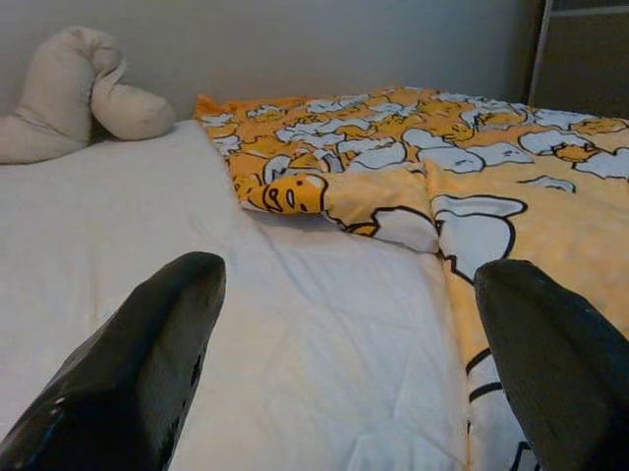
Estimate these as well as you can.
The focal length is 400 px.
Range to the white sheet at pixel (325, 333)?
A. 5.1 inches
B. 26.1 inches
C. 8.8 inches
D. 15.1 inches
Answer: D
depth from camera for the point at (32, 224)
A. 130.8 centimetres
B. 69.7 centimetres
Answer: B
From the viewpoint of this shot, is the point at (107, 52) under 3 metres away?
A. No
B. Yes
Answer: B
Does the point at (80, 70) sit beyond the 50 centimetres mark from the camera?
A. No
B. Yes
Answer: B
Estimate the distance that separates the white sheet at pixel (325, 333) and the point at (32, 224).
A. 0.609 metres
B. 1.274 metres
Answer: A
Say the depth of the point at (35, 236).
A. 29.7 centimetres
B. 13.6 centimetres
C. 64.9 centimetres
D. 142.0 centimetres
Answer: C
